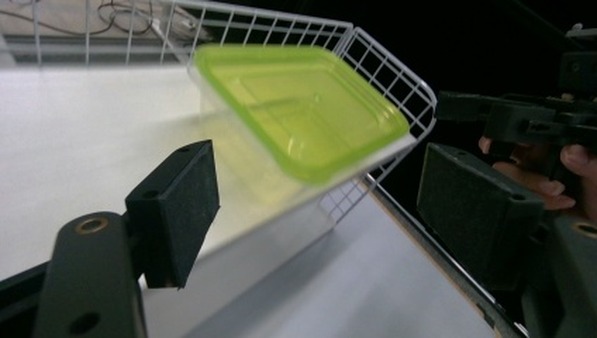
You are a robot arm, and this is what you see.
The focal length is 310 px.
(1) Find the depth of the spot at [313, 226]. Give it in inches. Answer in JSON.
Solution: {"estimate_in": 18.0}
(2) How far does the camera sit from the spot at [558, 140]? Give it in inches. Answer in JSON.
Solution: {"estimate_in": 8.7}
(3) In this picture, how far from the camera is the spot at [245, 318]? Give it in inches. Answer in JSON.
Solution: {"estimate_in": 13.3}
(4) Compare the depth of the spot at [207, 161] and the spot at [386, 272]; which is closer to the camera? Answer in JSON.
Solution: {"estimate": "spot at [207, 161]"}
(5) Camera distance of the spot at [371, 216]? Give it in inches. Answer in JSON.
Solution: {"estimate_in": 22.0}
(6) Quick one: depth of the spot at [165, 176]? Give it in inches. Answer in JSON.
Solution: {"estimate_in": 3.2}
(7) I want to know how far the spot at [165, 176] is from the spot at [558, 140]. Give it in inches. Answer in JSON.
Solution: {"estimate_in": 10.4}
